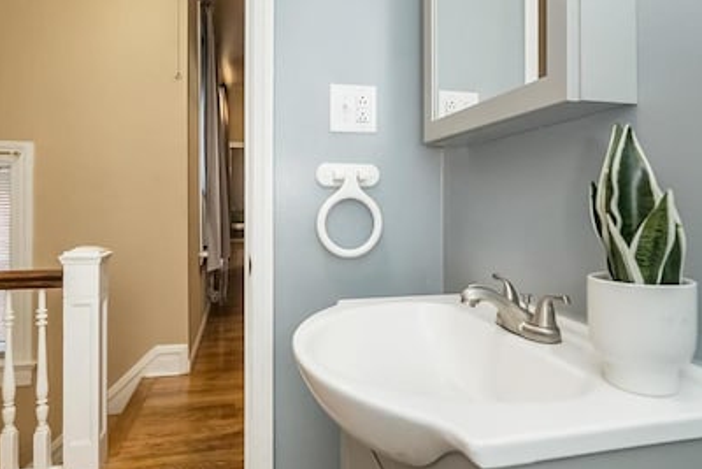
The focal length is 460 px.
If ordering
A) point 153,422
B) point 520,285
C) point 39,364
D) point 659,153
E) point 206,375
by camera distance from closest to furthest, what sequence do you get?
1. point 659,153
2. point 520,285
3. point 39,364
4. point 153,422
5. point 206,375

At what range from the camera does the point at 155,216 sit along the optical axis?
276 centimetres

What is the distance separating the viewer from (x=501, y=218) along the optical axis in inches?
39.3

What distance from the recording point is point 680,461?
1.62 feet

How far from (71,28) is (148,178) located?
928mm

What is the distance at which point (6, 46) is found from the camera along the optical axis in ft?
8.13

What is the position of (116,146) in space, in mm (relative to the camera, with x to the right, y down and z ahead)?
(-1364, -520, 2666)

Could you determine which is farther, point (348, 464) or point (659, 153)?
point (348, 464)

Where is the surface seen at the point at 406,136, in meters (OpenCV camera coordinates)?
(0.15, -0.27, 1.21)

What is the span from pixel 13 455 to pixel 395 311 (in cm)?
182

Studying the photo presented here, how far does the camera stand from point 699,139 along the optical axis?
570mm

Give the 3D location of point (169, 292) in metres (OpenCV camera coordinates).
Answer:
(-1.10, 0.34, 2.84)

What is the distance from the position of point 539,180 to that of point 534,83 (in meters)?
0.22

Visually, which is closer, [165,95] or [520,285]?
[520,285]

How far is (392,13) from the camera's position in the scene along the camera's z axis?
1174 millimetres

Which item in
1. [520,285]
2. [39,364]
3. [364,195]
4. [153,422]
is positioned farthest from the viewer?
[153,422]

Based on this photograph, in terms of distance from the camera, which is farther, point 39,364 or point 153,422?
point 153,422

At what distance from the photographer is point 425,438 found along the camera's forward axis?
489 millimetres

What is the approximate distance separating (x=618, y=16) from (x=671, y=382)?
0.50 metres

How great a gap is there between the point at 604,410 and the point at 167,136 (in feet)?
8.93

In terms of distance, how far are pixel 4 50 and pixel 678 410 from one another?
3.23m

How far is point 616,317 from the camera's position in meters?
0.53

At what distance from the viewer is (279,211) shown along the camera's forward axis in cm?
113
